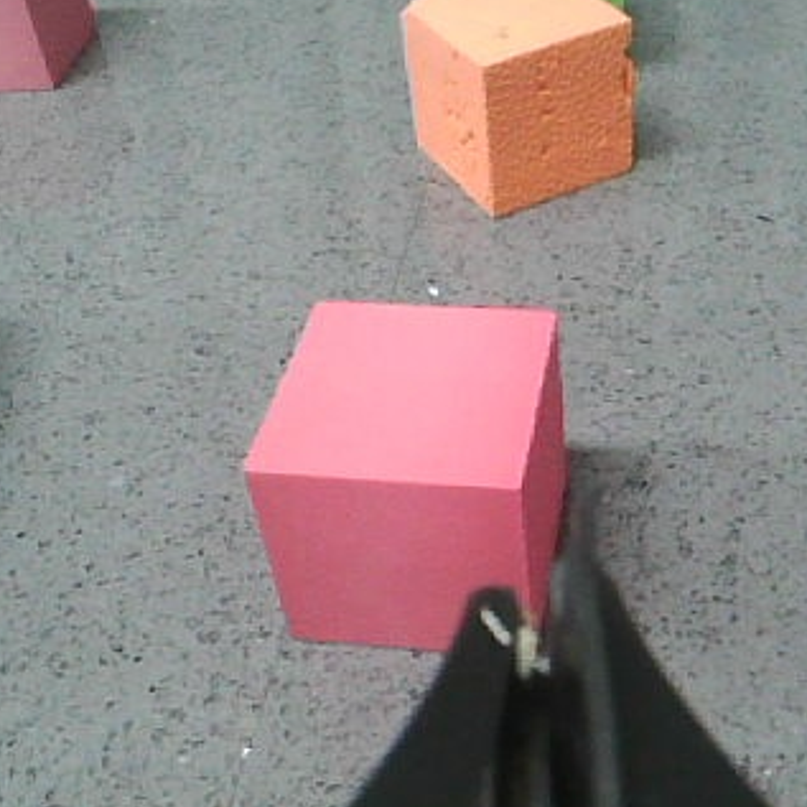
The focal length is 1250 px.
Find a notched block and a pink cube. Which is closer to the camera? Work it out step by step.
Notched block: pixel (520, 72), depth ≈ 41.7 cm
Pink cube: pixel (408, 469), depth ≈ 26.9 cm
Compare the depths: 26.9 < 41.7
Closer: pink cube
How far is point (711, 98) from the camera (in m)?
0.51
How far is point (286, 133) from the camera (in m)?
0.50
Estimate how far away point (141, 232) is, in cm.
45.3
